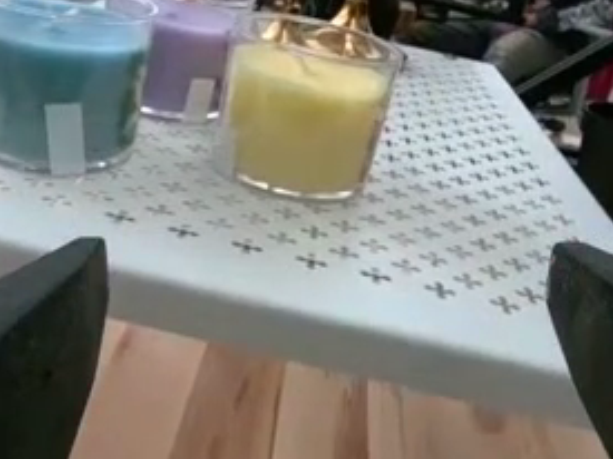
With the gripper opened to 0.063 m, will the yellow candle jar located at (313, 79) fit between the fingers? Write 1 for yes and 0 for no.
1
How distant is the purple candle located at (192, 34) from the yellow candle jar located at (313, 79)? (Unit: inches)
2.2 in
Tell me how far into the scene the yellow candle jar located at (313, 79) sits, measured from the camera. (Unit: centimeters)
19.6 cm
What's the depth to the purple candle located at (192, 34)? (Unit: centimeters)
23.3 cm
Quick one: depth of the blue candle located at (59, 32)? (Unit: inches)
7.3 in
